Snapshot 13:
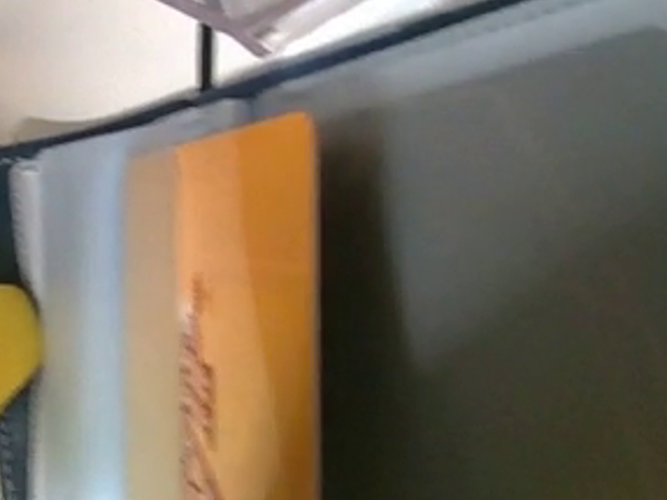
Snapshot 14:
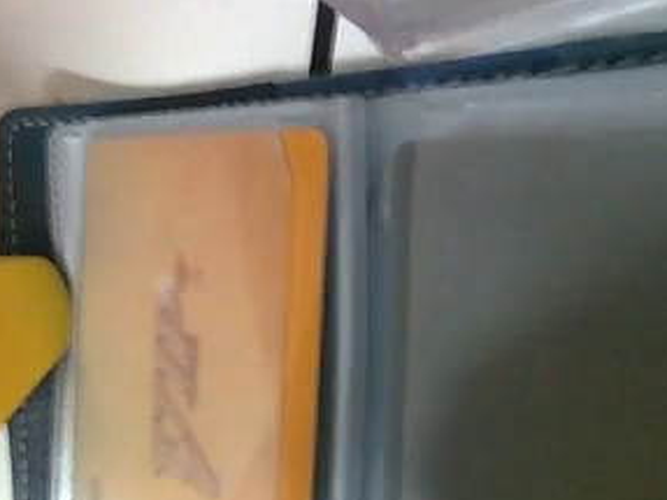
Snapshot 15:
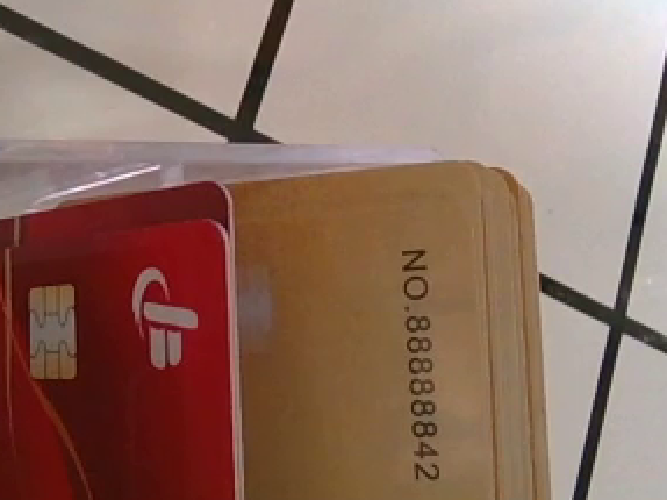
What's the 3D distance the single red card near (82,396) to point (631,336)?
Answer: Somewhere around 155 millimeters.
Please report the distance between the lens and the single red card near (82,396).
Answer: Approximately 94 millimeters.
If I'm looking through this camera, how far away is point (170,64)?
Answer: Somewhere near 164 millimeters.
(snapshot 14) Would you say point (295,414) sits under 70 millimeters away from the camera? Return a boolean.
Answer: false
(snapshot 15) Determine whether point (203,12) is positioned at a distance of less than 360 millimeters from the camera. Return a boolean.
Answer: true
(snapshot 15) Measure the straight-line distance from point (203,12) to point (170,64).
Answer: Straight line: 12 millimeters.
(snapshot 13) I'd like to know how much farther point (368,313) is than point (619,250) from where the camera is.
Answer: Point (368,313) is 21 millimeters farther back.
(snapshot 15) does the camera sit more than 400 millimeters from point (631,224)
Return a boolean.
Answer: false
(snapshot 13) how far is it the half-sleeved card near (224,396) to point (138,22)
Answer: About 72 millimeters apart.
